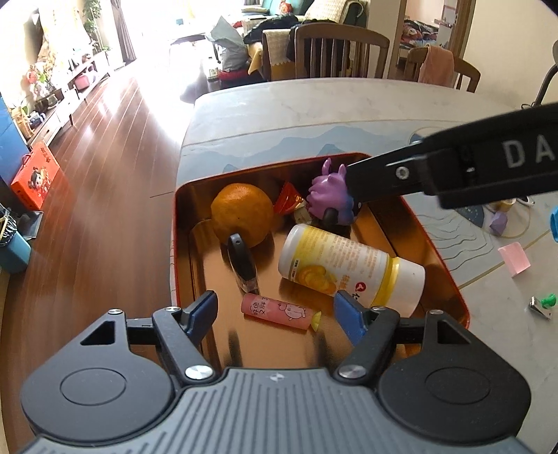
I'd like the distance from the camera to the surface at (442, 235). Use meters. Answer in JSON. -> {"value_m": 0.249}
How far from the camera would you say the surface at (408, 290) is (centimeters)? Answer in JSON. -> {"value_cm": 16.0}
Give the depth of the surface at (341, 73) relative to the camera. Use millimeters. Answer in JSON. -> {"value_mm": 1073}
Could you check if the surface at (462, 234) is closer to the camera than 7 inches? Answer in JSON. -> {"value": false}
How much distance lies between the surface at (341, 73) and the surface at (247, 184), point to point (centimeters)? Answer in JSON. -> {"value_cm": 118.5}
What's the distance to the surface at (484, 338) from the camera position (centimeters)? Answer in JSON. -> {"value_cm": 17.7}
